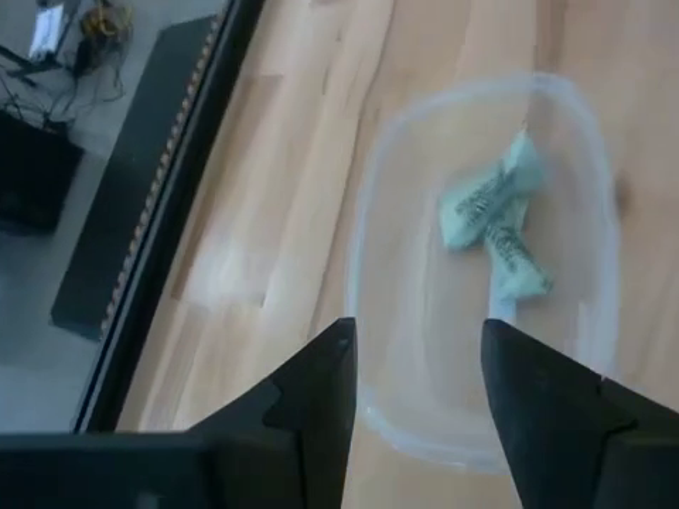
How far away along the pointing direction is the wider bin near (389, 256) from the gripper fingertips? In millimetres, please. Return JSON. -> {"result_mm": 127}
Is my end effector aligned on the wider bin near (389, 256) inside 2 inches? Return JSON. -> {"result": true}
